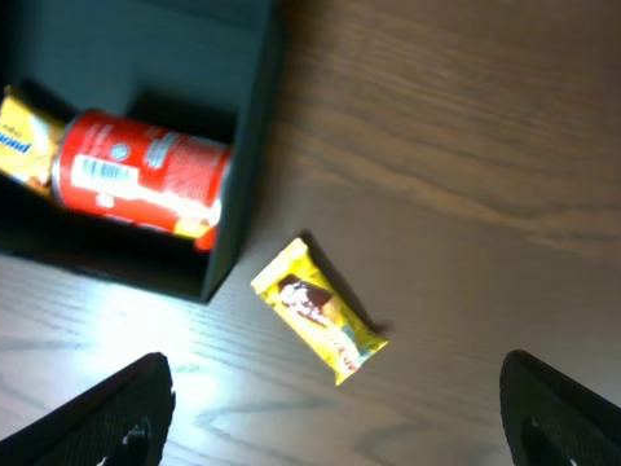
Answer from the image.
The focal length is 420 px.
### Please tell me the depth of the spot at (359,356) as seen from the camera.
32.1 cm.

### Which is closer to where the photo was taken from, the spot at (155,369) or the spot at (321,425)?
The spot at (155,369).

### Estimate the real-world distance between the spot at (155,369) and the spot at (27,421).
37.3 cm.

### Next, the distance between the spot at (359,356) and the spot at (505,154).
19.2 cm.

### So how far away from us is the spot at (27,421) in this picture?
36.8 cm.

### Range to the spot at (606,382)?
35.0 cm.

### Let me know the depth of the spot at (453,347).
34.7 cm.

### Estimate how far from the lens the spot at (505,154) is.
31.6 cm.

